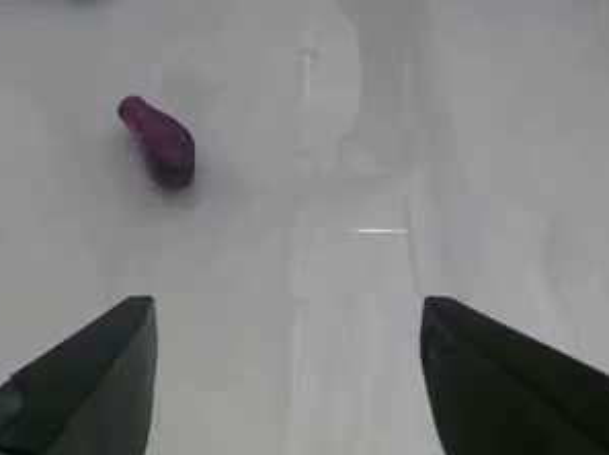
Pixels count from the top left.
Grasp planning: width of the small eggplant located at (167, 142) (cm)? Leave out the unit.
2.1
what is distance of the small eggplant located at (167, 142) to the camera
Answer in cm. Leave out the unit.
28.3
